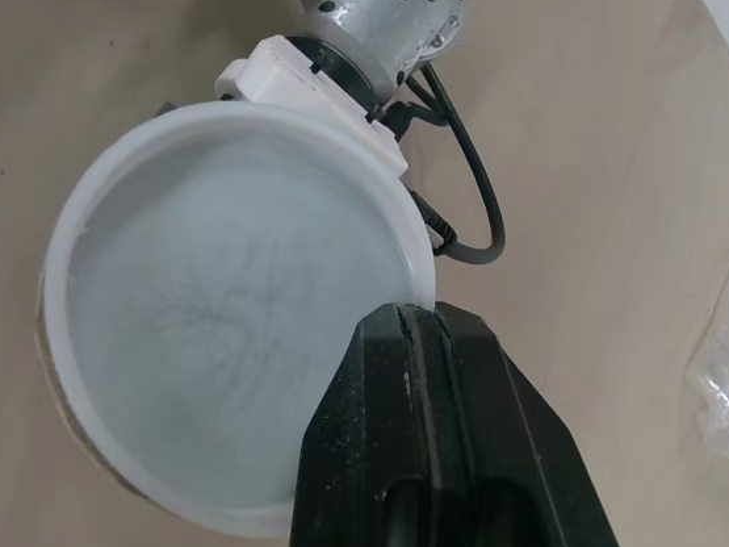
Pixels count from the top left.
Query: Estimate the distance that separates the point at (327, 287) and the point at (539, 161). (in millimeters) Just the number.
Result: 275
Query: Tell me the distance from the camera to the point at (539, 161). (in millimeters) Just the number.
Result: 340
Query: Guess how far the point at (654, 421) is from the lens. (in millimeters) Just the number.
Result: 404
